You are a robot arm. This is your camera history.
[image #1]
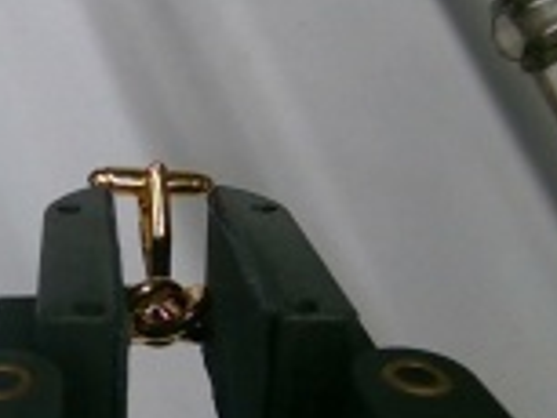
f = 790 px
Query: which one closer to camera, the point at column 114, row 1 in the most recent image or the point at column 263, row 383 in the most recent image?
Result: The point at column 263, row 383 in the most recent image
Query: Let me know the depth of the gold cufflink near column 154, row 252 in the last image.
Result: 4 inches
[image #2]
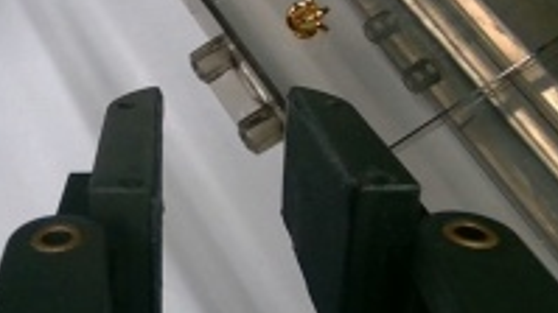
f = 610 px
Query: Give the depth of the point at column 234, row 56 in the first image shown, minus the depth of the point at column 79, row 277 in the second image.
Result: 5 inches
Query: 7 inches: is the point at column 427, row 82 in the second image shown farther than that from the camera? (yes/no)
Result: Yes
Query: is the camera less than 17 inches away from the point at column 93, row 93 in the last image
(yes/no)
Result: Yes
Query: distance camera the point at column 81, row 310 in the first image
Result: 3 inches
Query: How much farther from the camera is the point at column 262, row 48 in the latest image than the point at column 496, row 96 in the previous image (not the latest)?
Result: 3 inches
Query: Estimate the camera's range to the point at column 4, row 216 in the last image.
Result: 9 inches
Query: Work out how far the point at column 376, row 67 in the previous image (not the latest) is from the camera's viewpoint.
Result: 7 inches
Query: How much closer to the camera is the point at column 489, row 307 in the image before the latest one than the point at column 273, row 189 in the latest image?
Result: 3 inches
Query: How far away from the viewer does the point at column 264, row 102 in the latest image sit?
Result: 7 inches
